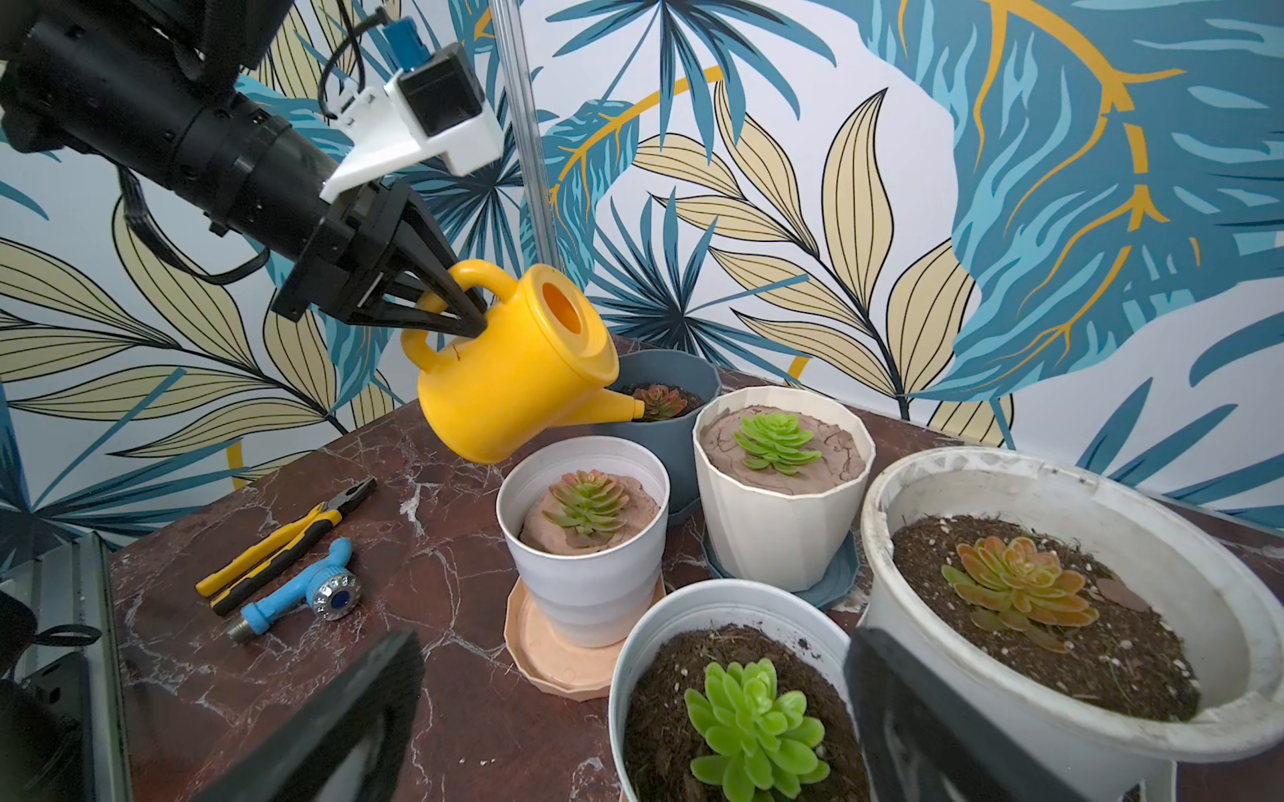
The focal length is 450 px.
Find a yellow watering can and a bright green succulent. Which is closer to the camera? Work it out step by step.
Yellow watering can: at (523, 379), depth ≈ 30.0 cm
Bright green succulent: at (773, 438), depth ≈ 35.6 cm
Depths: 30.0 < 35.6
Closer: yellow watering can
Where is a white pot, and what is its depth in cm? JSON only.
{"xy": [1152, 541], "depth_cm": 24.7}
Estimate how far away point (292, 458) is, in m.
0.68
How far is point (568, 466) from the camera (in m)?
0.39
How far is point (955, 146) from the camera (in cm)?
45.5
